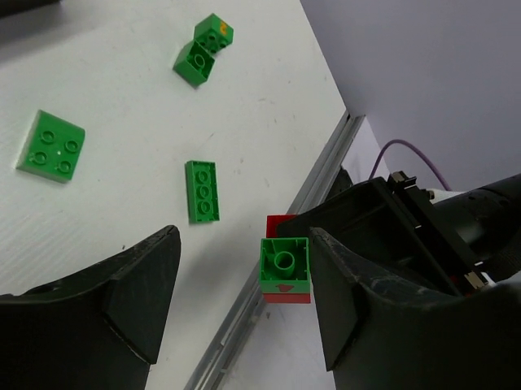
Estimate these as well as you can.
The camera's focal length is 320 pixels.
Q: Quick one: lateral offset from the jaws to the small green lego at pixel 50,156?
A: left 13.9 cm
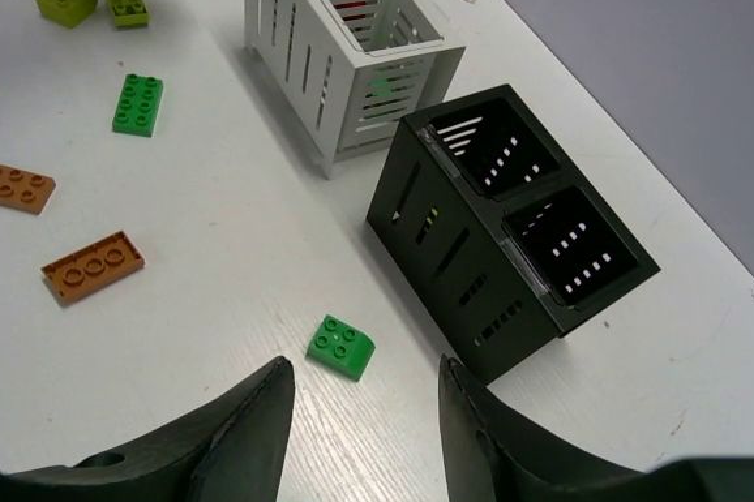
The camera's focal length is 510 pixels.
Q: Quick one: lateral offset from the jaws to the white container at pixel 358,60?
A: left 1.7 cm
